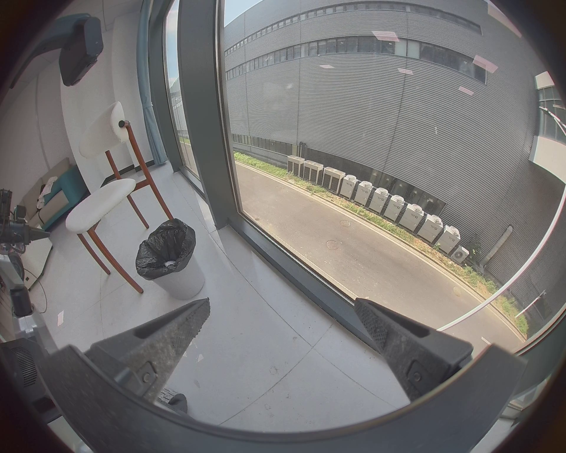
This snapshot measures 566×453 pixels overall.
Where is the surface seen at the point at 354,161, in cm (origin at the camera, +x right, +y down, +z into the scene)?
(17.8, -16.1, 33.8)

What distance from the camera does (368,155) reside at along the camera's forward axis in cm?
30.6

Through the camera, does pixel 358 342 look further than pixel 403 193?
Yes

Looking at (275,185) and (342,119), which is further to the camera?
(275,185)

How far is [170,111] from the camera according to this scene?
1.255m

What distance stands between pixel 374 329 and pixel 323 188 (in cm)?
42.0

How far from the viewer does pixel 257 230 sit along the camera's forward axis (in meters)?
0.811

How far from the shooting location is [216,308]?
1.803ft

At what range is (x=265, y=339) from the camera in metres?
0.471

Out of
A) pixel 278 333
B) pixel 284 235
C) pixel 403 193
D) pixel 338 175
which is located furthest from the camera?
pixel 284 235

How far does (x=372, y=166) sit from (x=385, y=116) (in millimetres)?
116

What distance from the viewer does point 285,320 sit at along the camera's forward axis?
52.4 centimetres

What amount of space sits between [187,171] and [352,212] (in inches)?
70.97

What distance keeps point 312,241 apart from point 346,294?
248 mm

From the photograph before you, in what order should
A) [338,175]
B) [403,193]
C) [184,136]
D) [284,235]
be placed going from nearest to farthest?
[403,193] < [338,175] < [284,235] < [184,136]

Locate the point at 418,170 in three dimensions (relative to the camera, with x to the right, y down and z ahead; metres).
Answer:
(0.285, -0.118, 0.243)

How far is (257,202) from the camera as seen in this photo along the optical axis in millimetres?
742

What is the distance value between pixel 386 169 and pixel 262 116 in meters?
0.431

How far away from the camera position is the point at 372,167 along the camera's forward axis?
31.4 centimetres

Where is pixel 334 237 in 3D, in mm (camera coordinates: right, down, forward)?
(174, 36, 491)

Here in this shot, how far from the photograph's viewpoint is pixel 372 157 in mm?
302

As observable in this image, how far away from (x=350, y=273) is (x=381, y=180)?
0.330 m
